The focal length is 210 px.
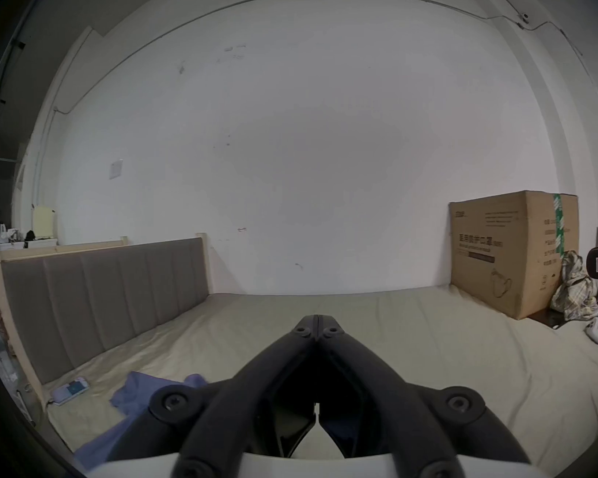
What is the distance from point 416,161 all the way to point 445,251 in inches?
22.64

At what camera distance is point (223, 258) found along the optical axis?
127.1 cm

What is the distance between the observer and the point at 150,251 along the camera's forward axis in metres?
0.772

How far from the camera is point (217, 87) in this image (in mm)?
1192

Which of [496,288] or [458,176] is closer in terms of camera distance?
[496,288]

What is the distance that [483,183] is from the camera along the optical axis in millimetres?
959

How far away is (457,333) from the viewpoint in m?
0.525

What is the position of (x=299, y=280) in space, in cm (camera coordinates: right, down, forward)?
(-0.1, 24.5, 120.4)

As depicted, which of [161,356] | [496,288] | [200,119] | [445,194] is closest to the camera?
[161,356]

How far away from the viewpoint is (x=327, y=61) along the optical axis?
1057 mm

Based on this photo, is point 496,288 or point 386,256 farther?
point 386,256

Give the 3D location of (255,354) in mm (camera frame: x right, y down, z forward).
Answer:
(-145, 370, 600)

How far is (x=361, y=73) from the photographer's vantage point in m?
1.030

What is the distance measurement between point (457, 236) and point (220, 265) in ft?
4.785

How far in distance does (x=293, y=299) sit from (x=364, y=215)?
610mm

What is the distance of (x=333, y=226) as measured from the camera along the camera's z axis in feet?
3.758

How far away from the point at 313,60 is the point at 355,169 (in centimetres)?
86.1

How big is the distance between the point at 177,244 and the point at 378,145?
124.3 cm

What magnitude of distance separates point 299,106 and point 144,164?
1307mm

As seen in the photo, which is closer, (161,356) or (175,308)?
(161,356)

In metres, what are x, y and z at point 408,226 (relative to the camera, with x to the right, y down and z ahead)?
(0.627, -0.064, 1.076)

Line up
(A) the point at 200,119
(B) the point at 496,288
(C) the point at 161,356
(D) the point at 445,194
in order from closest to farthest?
(C) the point at 161,356, (B) the point at 496,288, (D) the point at 445,194, (A) the point at 200,119

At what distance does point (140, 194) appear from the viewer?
4.462 feet
